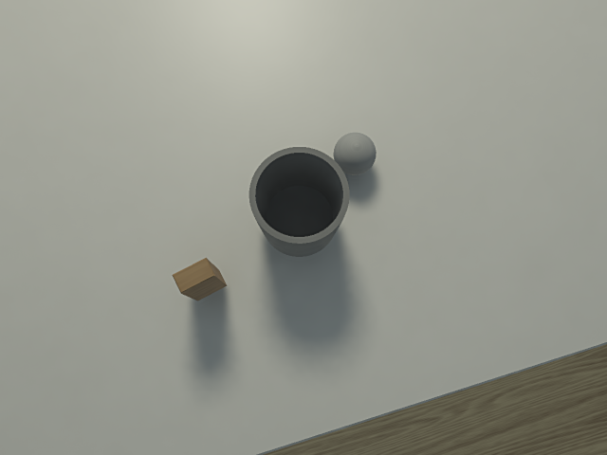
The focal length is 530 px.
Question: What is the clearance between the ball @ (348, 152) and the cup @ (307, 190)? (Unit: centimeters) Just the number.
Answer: 2.1

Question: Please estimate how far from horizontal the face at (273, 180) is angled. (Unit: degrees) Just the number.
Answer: 87

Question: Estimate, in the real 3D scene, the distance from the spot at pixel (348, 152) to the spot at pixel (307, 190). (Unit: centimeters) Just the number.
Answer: 5.5

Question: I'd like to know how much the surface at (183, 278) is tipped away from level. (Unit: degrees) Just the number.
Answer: 0

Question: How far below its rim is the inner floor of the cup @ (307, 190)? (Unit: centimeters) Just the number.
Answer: 8.0

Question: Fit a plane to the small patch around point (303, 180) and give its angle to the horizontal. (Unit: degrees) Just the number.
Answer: 87

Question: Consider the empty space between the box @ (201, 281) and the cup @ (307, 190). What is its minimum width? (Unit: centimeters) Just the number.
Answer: 4.9

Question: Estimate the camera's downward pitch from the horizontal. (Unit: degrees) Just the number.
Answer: 78

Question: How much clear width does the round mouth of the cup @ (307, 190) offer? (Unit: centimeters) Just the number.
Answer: 6.9

